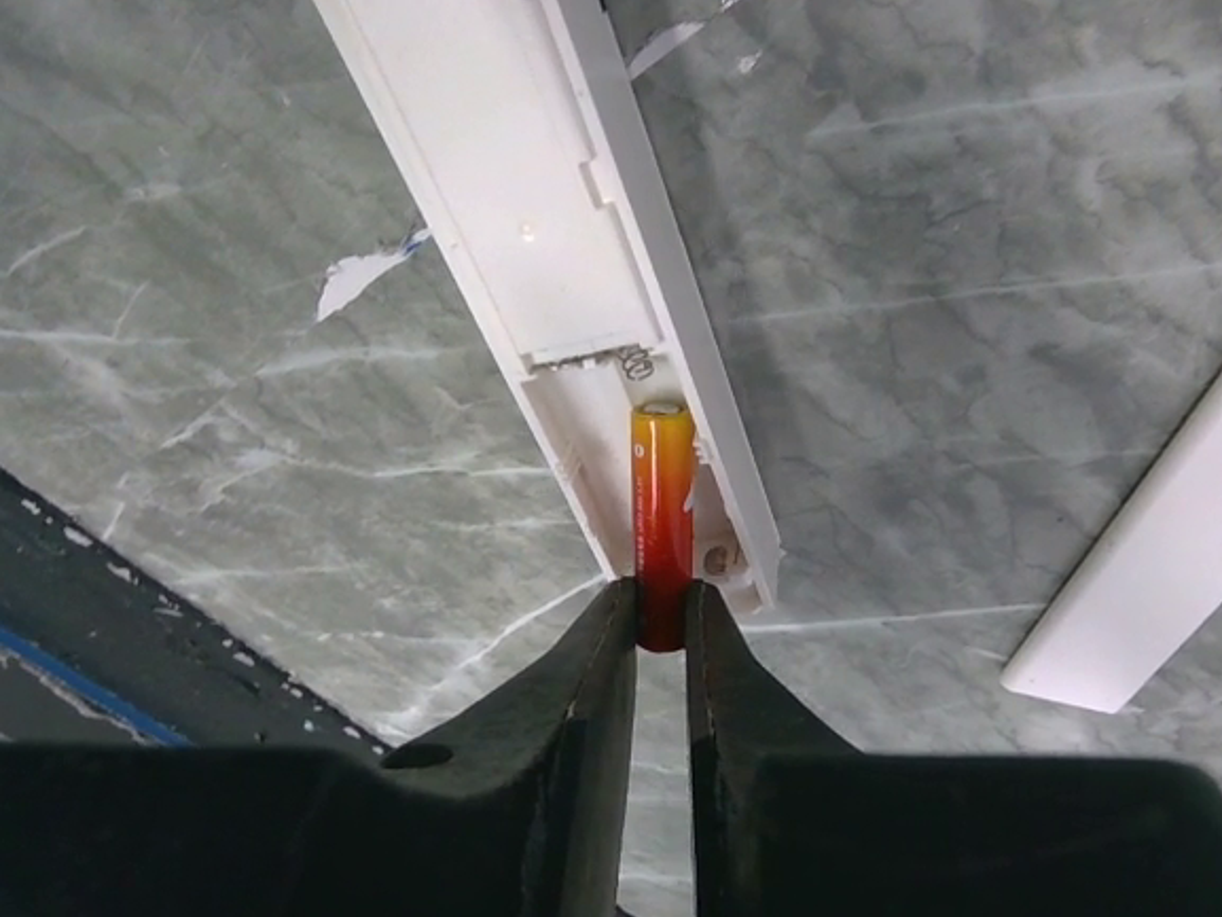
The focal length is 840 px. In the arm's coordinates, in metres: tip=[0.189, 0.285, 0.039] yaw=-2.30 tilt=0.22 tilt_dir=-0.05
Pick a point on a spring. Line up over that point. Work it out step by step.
Spring: pixel (632, 365)
Going straight down, the gripper lands at: (663, 580)
Gap right in the picture ~ -0.004 m
Gap up in the picture ~ 0.042 m
Picture right, in the arm's axes = (cos(yaw), sin(yaw)) = (cos(-2.30), sin(-2.30)) = (-0.666, -0.746)
Picture up, in the arm's axes = (-sin(yaw), cos(yaw)) = (0.746, -0.666)
Move = gap right * picture right + gap up * picture up = -0.004 * (-0.666, -0.746) + 0.042 * (0.746, -0.666) = (0.034, -0.025) m
Target = tip + move = (0.189, 0.285) + (0.034, -0.025) = (0.223, 0.260) m
Distance to move = sqrt(0.034**2 + (-0.025)**2) = 0.042 m
Already lined up (within 0.02 m)? 0.042 >= 0.02, so no
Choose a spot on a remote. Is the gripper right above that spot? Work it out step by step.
Remote: pixel (509, 164)
Going straight down, the gripper lands at: (663, 580)
Gap right in the picture ~ -0.018 m
Gap up in the picture ~ 0.073 m
Picture right, in the arm's axes = (cos(yaw), sin(yaw)) = (cos(-2.30), sin(-2.30)) = (-0.666, -0.746)
Picture up, in the arm's axes = (-sin(yaw), cos(yaw)) = (0.746, -0.666)
Move = gap right * picture right + gap up * picture up = -0.018 * (-0.666, -0.746) + 0.073 * (0.746, -0.666) = (0.066, -0.035) m
Target = tip + move = (0.189, 0.285) + (0.066, -0.035) = (0.255, 0.250) m
Distance to move = sqrt(0.066**2 + (-0.035)**2) = 0.075 m
Lined up (within 0.02 m)? 0.075 >= 0.02, so no
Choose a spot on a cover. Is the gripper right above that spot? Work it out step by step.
Cover: pixel (1208, 524)
Going straight down, the gripper lands at: (663, 580)
Gap right in the picture ~ 0.097 m
Gap up in the picture ~ 0.006 m
Picture right, in the arm's axes = (cos(yaw), sin(yaw)) = (cos(-2.30), sin(-2.30)) = (-0.666, -0.746)
Picture up, in the arm's axes = (-sin(yaw), cos(yaw)) = (0.746, -0.666)
Move = gap right * picture right + gap up * picture up = 0.097 * (-0.666, -0.746) + 0.006 * (0.746, -0.666) = (-0.060, -0.076) m
Target = tip + move = (0.189, 0.285) + (-0.060, -0.076) = (0.129, 0.209) m
Distance to move = sqrt((-0.060)**2 + (-0.076)**2) = 0.097 m
Lined up (within 0.02 m)? 0.097 >= 0.02, so no
